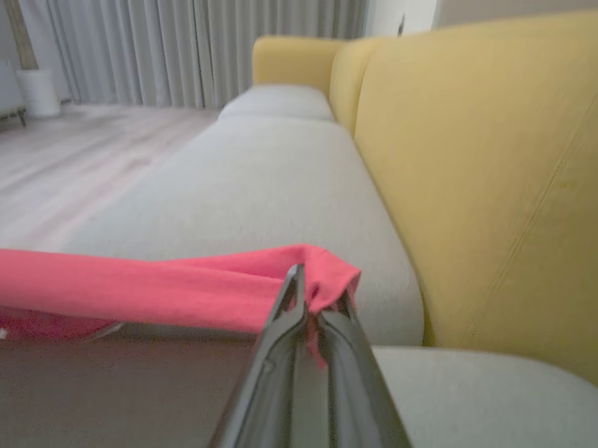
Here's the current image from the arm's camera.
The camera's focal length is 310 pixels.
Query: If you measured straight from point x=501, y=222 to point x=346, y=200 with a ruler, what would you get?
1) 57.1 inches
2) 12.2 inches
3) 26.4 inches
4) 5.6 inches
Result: 2) 12.2 inches
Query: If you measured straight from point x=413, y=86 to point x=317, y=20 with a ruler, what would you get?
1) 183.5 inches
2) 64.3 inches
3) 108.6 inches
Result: 3) 108.6 inches
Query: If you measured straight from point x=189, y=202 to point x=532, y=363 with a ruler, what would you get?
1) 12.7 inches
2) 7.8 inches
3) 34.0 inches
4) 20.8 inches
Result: 4) 20.8 inches
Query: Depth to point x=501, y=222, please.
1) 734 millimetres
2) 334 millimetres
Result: 2) 334 millimetres
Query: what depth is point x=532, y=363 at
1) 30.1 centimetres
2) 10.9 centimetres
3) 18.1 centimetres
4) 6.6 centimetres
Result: 1) 30.1 centimetres
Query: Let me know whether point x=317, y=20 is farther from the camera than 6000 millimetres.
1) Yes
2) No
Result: 2) No
